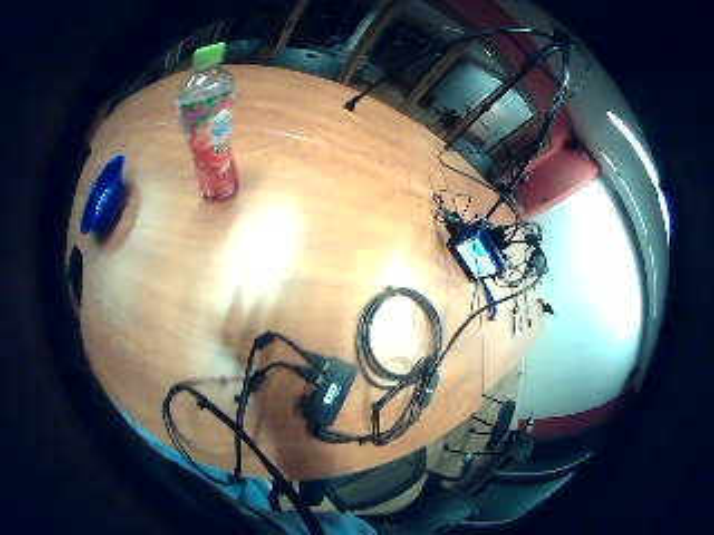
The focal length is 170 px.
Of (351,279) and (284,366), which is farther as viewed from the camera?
(351,279)

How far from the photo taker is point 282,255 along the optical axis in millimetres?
216

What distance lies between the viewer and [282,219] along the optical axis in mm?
233

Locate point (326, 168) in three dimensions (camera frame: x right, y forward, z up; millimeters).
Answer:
(-70, 303, 176)

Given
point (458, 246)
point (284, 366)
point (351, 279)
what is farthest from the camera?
point (458, 246)

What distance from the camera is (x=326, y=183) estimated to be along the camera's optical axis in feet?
0.94

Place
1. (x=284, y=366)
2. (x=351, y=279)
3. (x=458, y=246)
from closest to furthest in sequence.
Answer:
1. (x=284, y=366)
2. (x=351, y=279)
3. (x=458, y=246)

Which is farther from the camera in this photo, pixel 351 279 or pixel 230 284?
pixel 351 279

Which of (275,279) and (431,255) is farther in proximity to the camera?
(431,255)

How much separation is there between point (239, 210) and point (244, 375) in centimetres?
22.6

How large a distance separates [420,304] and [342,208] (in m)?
0.21

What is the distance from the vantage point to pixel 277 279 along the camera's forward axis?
20.3cm

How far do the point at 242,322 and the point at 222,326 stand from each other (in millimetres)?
28

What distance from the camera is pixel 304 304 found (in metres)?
0.21

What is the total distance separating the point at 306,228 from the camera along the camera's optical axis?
0.24 meters

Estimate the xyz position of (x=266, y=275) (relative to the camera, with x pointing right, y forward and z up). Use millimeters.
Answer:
(-124, 199, -23)

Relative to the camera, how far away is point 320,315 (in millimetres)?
208

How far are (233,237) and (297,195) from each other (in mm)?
121

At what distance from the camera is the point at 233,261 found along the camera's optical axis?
18.6 cm

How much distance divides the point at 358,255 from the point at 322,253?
0.06 m

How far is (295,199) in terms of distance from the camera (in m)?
0.25

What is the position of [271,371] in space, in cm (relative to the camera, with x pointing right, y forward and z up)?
(-11.3, 16.6, -14.1)

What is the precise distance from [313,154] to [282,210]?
0.512 ft
